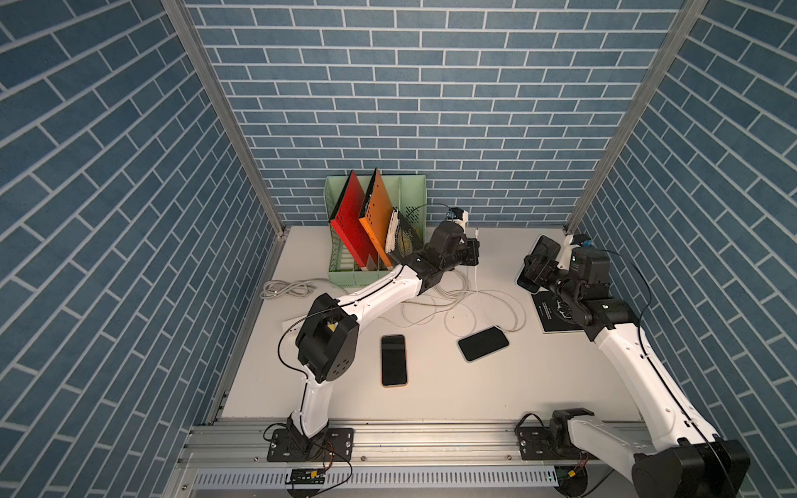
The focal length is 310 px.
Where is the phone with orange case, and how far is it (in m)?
(393, 347), 0.903 m
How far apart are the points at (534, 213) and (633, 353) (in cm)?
82.2
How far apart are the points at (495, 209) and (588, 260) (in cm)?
66.6
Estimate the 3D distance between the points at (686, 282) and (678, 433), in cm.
50.0
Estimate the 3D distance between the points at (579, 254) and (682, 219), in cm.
39.6
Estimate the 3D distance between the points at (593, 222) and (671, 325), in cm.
46.1
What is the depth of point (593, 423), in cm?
61.6
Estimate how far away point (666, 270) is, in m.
0.80
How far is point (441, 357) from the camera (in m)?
0.89
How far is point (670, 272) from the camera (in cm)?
79.4
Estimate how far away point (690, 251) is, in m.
0.74
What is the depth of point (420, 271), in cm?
64.0
